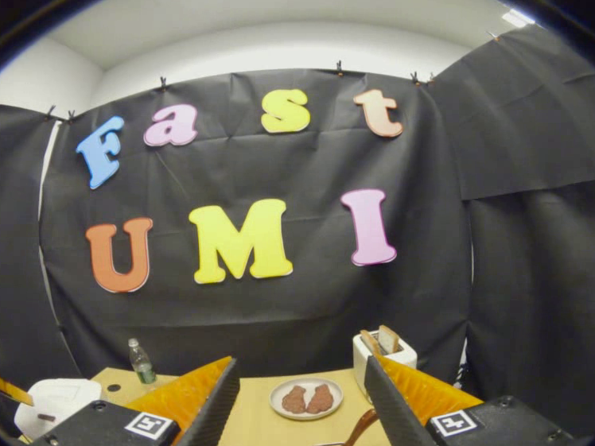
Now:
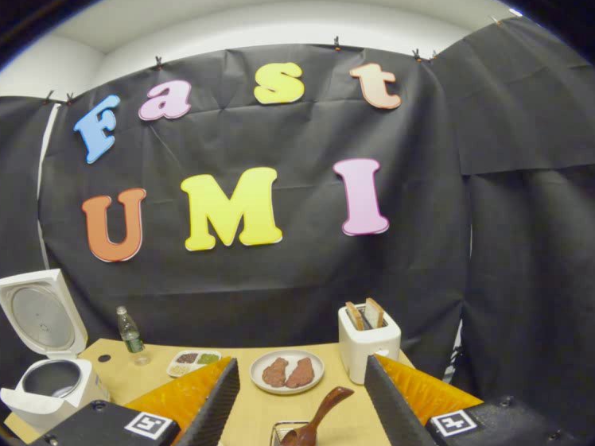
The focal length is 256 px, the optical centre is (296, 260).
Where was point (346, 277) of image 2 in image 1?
[356, 307]
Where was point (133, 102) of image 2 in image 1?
[137, 125]
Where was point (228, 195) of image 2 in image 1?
[238, 227]
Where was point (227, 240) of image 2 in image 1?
[237, 273]
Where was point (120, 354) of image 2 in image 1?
[131, 385]
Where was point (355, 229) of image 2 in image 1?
[364, 259]
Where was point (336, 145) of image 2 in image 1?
[343, 176]
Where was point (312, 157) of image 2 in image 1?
[319, 188]
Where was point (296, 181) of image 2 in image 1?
[305, 213]
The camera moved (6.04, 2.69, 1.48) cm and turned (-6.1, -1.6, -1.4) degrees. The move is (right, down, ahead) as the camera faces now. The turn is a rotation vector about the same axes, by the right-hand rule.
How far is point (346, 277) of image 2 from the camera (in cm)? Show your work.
In image 1: (356, 307)
Lens distortion: too large to triangulate
Estimated depth ≈ 86.2 cm
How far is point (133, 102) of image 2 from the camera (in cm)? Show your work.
In image 1: (137, 125)
Lens distortion: too large to triangulate
Estimated depth ≈ 68.8 cm
